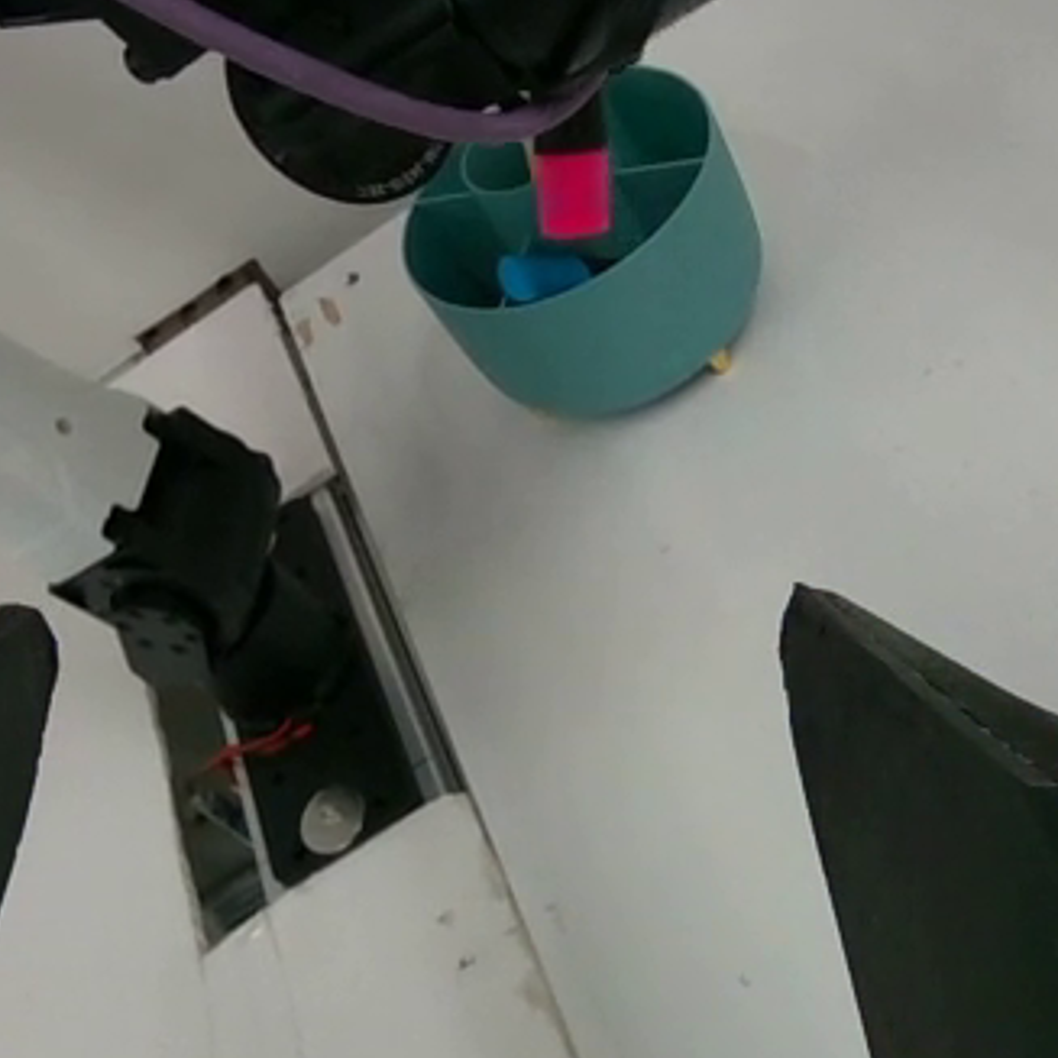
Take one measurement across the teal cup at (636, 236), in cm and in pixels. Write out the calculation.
Actual span ≈ 13.9 cm
Endpoints: (445, 327), (744, 186)
Span in pixels = √((744 - 445)² + (327 - 186)²) = 331 px
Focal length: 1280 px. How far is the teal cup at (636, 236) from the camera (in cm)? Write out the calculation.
Distance from the camera = focal length × actual span / span in pixels = 1280 × 13.9 / 331 = 53.8 cm
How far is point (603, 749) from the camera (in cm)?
48.9
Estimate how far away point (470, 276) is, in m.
0.601
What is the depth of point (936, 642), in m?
0.450
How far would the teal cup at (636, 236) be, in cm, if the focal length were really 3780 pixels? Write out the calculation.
Distance from the camera = focal length × actual span / span in pixels = 3780 × 13.9 / 331 = 158.7 cm
